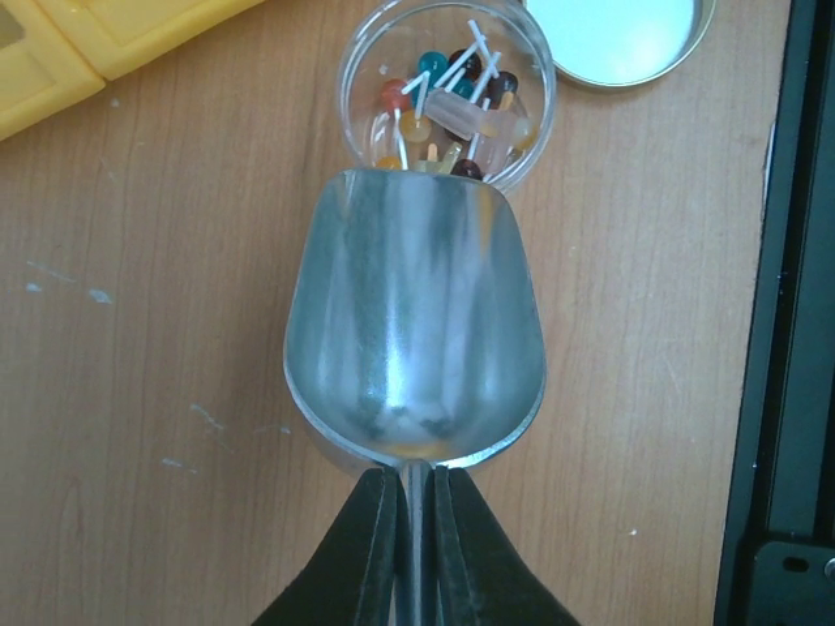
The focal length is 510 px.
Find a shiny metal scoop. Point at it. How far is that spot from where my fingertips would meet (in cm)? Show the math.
Where the fingertips would meet: pixel (416, 499), depth: about 9.5 cm
Shiny metal scoop: pixel (415, 352), depth: about 11.8 cm
Forward = object depth - fingertip depth = 11.8 - 9.5 = 2.3 cm
Right of the fingertips: about 0.0 cm
Down from the fingertips: about -2.6 cm
Total distance = sqrt(forward^2 + right^2 + down^2) = sqrt(2.3^2 + 0.0^2 + (-2.6)^2) = 3.5 cm
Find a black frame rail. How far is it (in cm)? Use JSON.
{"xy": [778, 554], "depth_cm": 23.0}
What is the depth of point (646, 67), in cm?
23.6
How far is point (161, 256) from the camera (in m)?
0.261
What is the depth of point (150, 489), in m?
0.263
